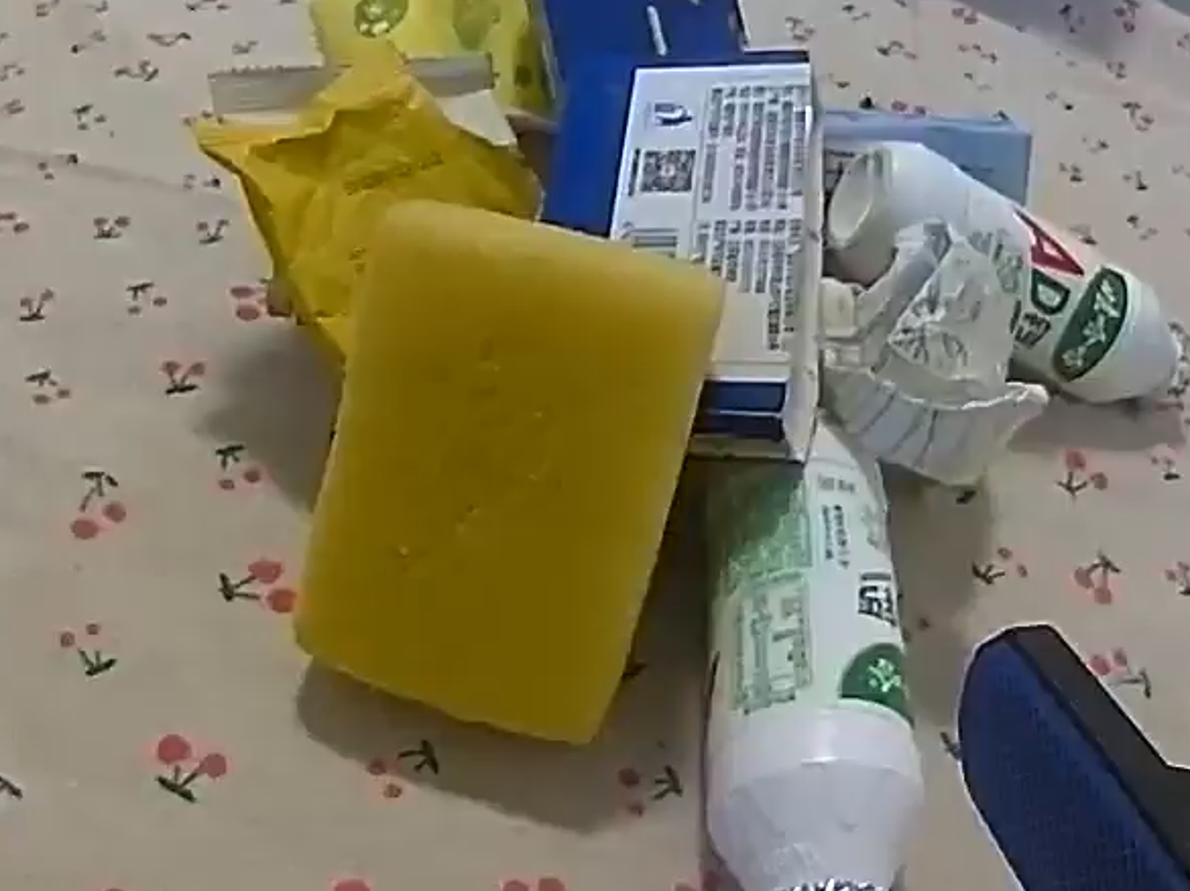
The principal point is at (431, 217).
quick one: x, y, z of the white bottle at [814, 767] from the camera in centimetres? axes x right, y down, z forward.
6.0, 7.8, 18.7
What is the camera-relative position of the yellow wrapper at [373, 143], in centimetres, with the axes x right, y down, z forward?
-1.6, -3.3, 28.5
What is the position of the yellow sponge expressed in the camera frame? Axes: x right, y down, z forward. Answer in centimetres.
1.2, 1.5, 21.1
